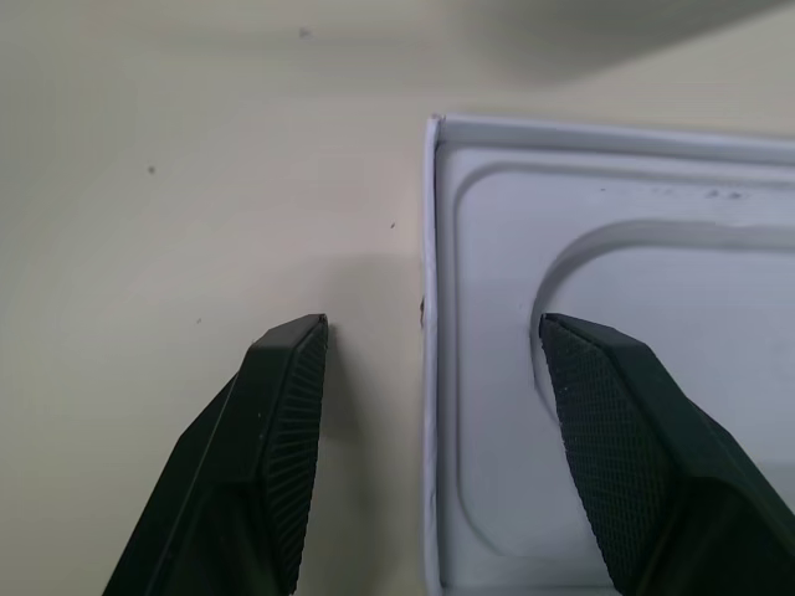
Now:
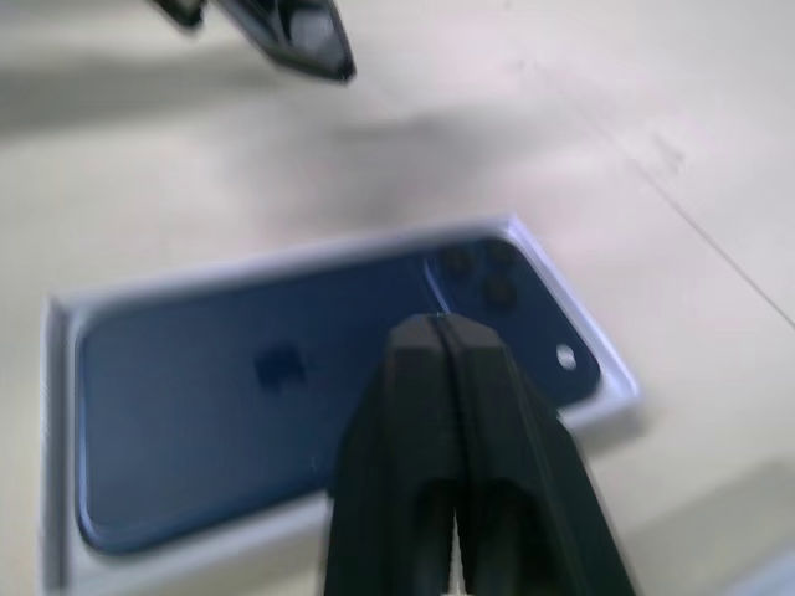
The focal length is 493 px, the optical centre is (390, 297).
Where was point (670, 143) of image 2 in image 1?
out of view
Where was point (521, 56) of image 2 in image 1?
out of view
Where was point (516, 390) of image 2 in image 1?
on the gripper
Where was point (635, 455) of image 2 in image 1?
out of view
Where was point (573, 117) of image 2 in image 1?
out of view
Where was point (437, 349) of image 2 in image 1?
on the gripper
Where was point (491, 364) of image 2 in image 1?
on the gripper
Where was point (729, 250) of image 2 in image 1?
out of view
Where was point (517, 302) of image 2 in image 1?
out of view
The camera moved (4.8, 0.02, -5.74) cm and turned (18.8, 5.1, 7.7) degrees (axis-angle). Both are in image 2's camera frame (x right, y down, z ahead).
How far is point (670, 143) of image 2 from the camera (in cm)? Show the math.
Match in image 1: out of view, so can't triangulate
Estimated depth ≈ 31.0 cm
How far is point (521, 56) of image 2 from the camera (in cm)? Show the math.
Match in image 1: out of view, so can't triangulate
Estimated depth ≈ 36.4 cm
